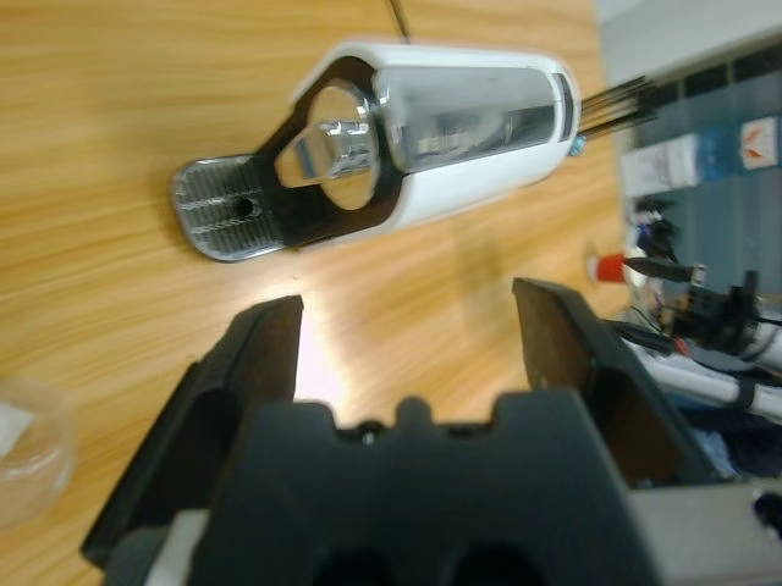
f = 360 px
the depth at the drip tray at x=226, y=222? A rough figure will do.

approx. 31 cm

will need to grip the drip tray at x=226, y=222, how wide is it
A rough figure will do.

approx. 7 cm

